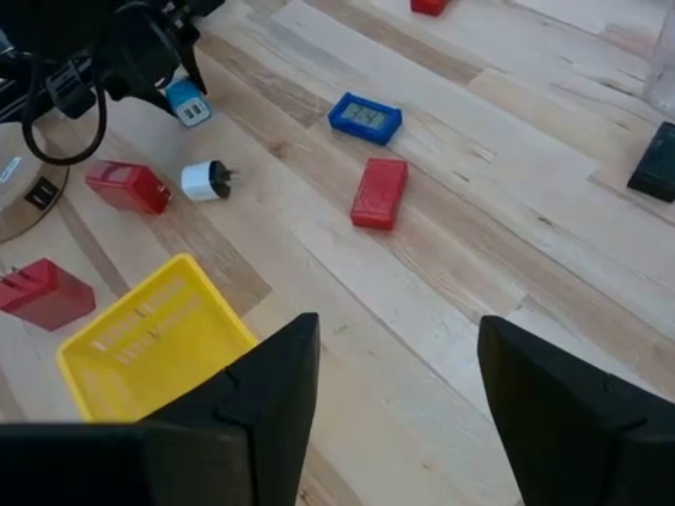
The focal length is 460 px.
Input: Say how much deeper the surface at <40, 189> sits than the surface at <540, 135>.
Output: Close to 0.073 m.
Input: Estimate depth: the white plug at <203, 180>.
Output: The white plug at <203, 180> sits about 0.415 m away.
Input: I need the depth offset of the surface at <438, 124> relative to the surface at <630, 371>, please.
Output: The gap is 0.137 m.
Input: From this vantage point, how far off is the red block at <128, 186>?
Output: Roughly 0.411 m.
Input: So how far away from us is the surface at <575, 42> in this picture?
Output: 0.439 m.
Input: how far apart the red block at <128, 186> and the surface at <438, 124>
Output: That's roughly 0.286 m.
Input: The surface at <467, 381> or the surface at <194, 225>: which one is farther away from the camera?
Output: The farther one is the surface at <194, 225>.
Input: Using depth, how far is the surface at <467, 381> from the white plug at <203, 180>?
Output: That's roughly 0.280 m.
